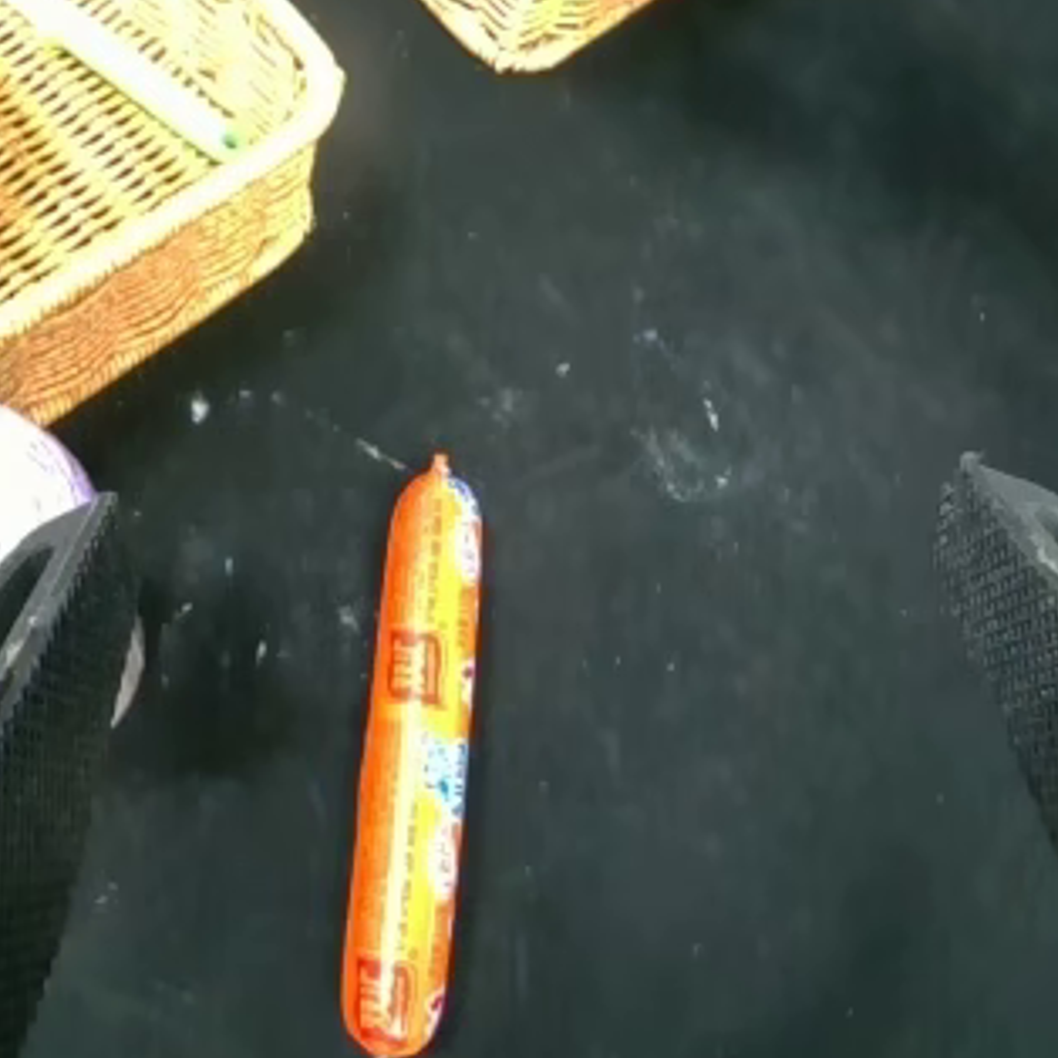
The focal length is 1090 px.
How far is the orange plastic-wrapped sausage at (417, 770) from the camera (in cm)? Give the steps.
Real span ≈ 2.7 cm
Opposite edges: (366, 765), (463, 775)
Span in the image = √((463 − 366)² + (775 − 765)²) = 98 px
Depth = focal length × real span / span in the image = 1090 × 2.7 / 98 = 30.0 cm
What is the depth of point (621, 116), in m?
0.418
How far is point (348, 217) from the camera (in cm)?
37.9
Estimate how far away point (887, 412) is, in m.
0.405
